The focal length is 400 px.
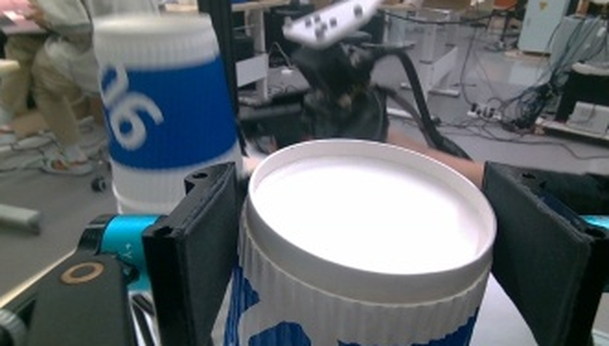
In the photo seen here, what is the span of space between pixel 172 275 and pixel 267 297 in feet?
0.063

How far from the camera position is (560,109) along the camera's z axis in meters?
2.514

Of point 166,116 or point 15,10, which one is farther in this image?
point 15,10

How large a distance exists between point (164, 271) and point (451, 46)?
3.597 metres

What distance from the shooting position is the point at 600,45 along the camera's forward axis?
2441 mm

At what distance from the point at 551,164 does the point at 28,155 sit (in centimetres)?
286.0

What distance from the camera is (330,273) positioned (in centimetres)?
7.0

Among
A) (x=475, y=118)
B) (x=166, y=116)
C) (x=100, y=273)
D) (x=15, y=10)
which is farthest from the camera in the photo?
(x=475, y=118)

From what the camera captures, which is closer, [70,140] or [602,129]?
[70,140]

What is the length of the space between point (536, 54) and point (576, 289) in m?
5.606

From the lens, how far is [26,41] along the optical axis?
1.699m

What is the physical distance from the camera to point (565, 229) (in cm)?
6.8

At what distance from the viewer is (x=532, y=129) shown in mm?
2606

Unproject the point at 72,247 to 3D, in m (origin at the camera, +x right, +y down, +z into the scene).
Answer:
(-0.857, 0.278, 1.502)

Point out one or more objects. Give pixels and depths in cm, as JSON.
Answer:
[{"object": "single paper cup", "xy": [367, 242], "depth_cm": 7.9}]

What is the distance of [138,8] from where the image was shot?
1.590 m

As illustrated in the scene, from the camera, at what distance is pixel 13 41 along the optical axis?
1.692 m

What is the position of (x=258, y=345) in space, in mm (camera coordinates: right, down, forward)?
(-10, 36, 83)
